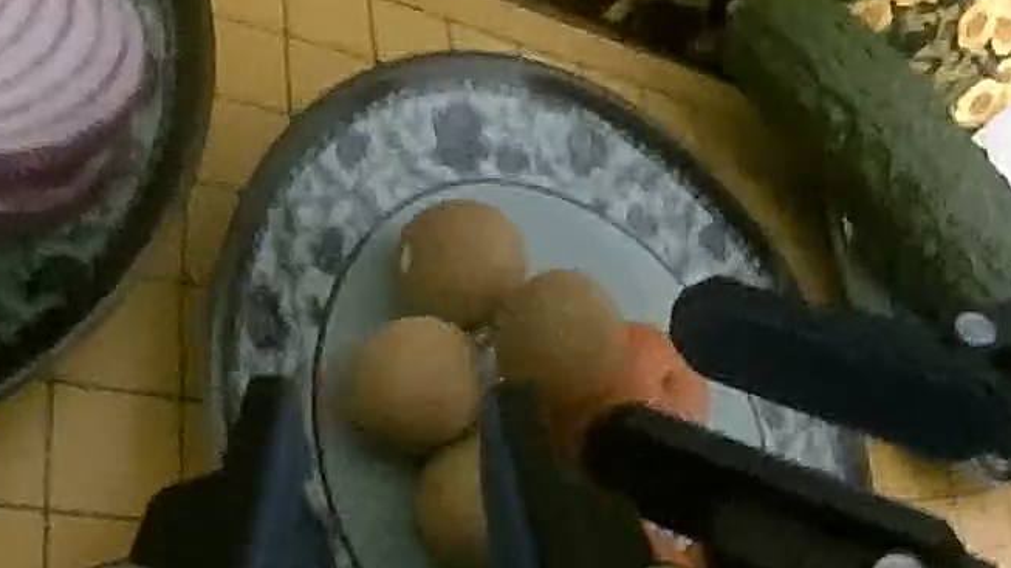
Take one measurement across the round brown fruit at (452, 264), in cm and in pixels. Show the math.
True size: about 2.4 cm
Opposite edges: (400, 264), (525, 264)
Size in pixels = 525 - 400 = 125 px
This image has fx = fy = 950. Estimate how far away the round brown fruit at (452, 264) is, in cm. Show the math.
Depth = focal length * true size / size in pixels = 950 * 2.4 / 125 = 18.2 cm
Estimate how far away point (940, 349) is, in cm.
12.4
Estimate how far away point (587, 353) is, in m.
0.162
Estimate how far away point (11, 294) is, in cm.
13.9
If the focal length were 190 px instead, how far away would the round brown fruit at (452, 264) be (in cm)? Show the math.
Depth = focal length * true size / size in pixels = 190 * 2.4 / 125 = 3.6 cm
